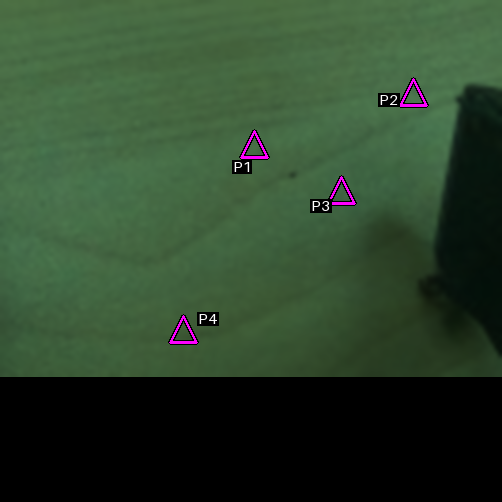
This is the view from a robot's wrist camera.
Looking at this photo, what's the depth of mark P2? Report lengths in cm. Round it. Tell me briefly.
Somewhere near 12 centimeters.
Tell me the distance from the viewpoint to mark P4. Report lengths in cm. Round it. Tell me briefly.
About 10 centimeters from the camera.
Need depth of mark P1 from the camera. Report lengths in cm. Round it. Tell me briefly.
Depth: 11 centimeters.
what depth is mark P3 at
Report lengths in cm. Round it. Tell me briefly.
Roughly 11 centimeters.
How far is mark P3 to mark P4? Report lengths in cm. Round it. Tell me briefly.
roughly 3 centimeters
